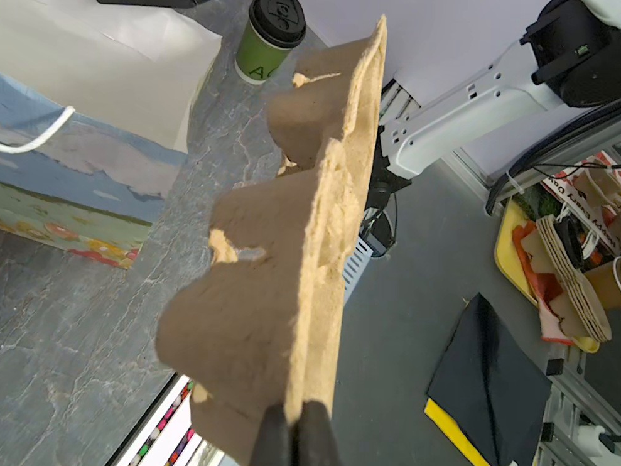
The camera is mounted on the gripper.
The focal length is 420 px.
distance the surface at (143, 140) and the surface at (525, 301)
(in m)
0.773 metres.

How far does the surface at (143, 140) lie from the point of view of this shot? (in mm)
247 millimetres.

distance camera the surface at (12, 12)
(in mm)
294 millimetres.

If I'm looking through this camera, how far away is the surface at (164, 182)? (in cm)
28.8 centimetres.

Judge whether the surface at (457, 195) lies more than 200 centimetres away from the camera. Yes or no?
No.

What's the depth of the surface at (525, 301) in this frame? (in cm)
81.8 centimetres.

